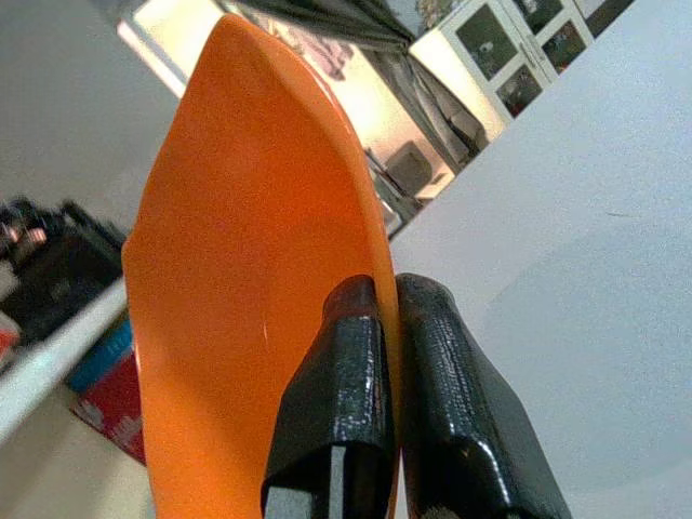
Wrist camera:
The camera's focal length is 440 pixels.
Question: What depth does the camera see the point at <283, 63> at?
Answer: ~93 millimeters

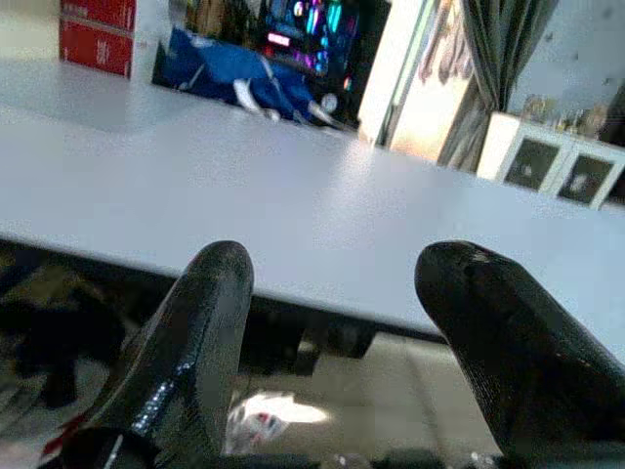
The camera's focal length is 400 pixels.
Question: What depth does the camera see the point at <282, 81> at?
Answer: ~993 millimeters

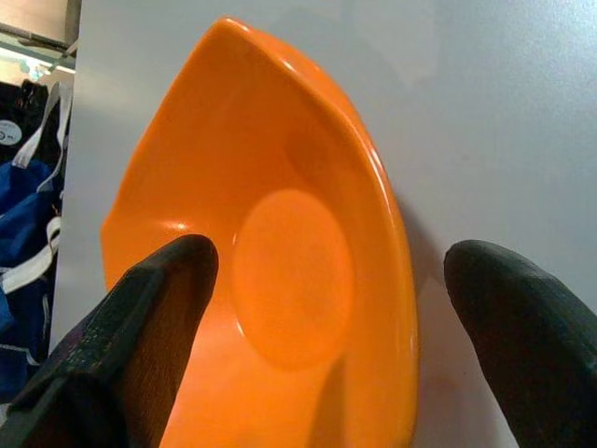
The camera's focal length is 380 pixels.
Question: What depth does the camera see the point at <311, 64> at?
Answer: ~103 millimeters

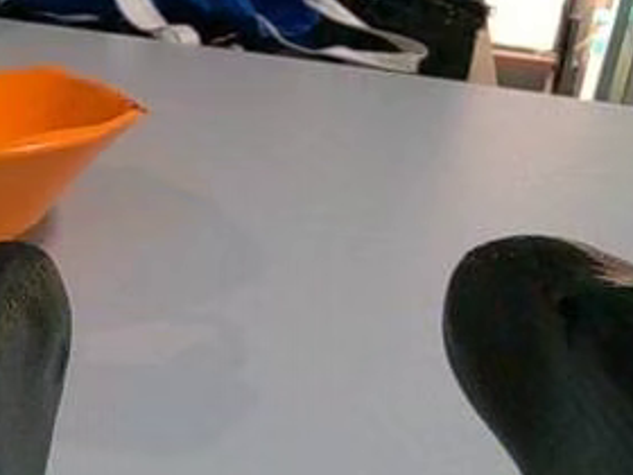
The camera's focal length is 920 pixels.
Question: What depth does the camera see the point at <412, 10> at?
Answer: ~1078 millimeters

